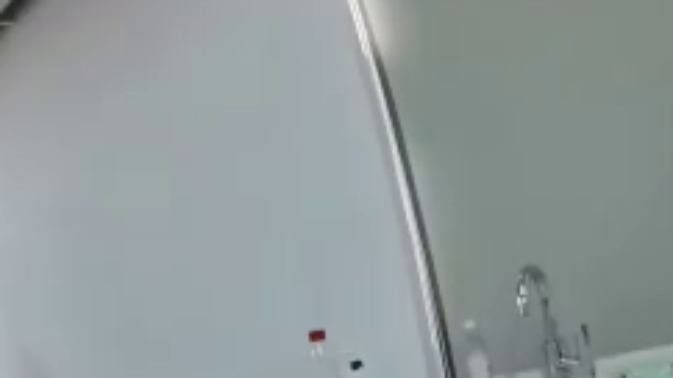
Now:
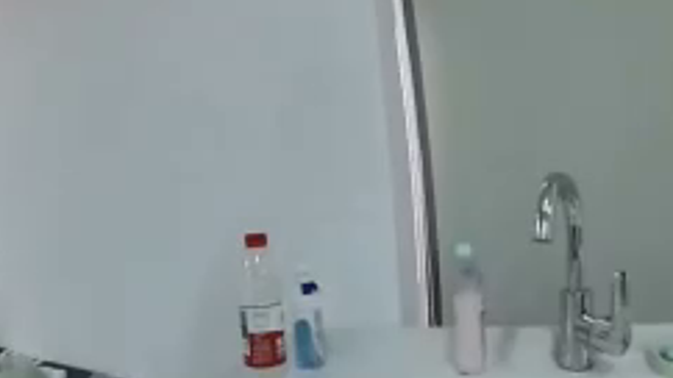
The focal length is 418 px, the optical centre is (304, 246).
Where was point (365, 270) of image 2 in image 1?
[393, 345]
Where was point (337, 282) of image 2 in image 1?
[374, 356]
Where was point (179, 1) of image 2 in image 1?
[209, 134]
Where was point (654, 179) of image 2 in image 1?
[605, 242]
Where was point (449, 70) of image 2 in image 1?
[436, 177]
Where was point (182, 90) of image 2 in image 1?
[221, 210]
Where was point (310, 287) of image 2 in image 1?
[357, 364]
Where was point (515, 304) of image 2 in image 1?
[512, 356]
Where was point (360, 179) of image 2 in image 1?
[381, 275]
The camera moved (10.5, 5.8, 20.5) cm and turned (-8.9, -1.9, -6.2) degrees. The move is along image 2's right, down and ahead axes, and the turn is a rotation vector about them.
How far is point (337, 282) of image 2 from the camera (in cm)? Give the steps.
In image 1: (374, 356)
Lens distortion: small
Without the rotation = (374, 356) rotated by (8.9, 1.9, 6.2) degrees = (377, 297)
Parallax in x = 377 - 337 = 40 px
Pixels from centre = 377 - 304 = 73 px
Depth = (focal length * move right - pixels from centre * move ahead) / parallax = (418 * 10.5 - 73 * 20.5) / 40 = (4389 - 1496.5) / 40 = 2892.5 / 40 = 72.3 cm
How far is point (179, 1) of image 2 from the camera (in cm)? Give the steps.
In image 1: (209, 134)
Lens distortion: too large to triangulate
Depth by eye ≈ 86.2 cm
